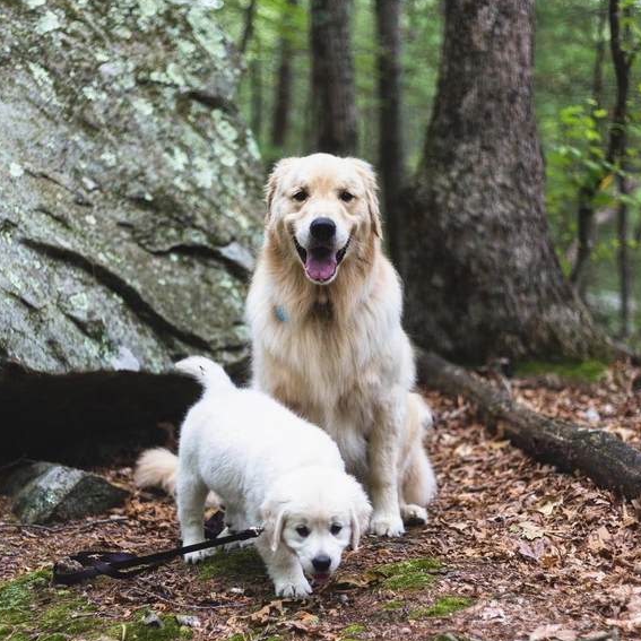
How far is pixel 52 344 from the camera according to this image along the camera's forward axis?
4892 mm

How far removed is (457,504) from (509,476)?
0.49 meters

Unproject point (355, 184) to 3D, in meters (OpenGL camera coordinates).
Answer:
(0.22, 0.84, -4.55)

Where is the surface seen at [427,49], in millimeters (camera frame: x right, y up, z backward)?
(1883, 4759, -12952)

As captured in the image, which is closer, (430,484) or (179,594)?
(179,594)

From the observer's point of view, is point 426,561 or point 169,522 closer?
point 426,561

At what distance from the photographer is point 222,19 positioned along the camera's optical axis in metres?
12.3

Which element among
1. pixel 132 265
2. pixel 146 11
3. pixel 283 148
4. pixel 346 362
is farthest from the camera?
pixel 283 148

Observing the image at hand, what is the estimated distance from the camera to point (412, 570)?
3651 millimetres

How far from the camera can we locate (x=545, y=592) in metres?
3.29

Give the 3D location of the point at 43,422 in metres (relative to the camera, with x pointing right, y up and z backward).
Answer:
(-2.03, -0.75, -5.41)

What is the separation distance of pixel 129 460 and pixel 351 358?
2.45 meters

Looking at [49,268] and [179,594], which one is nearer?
[179,594]

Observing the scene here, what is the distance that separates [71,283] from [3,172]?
36.6 inches

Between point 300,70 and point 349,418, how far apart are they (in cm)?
1457

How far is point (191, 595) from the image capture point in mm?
3588

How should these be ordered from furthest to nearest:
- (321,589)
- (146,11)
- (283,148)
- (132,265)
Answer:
(283,148)
(146,11)
(132,265)
(321,589)

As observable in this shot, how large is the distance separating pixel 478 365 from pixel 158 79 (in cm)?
409

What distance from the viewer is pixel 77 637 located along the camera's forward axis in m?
3.19

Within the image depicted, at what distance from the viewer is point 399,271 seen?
10.2m

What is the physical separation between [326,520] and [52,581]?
153 centimetres

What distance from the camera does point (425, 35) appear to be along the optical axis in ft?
43.0

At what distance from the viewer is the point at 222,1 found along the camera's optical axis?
11.4 m
